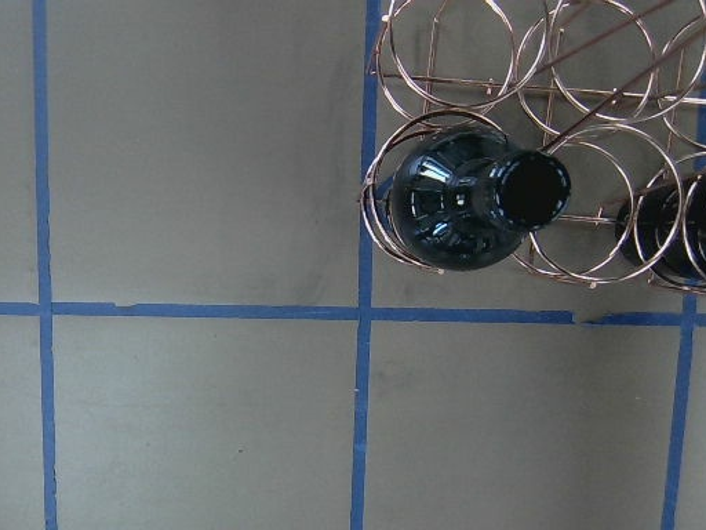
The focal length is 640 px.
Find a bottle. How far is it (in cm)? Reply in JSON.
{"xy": [468, 193], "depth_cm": 27.1}
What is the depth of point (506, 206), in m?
0.22
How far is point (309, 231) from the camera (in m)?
0.48
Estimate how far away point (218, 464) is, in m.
0.51
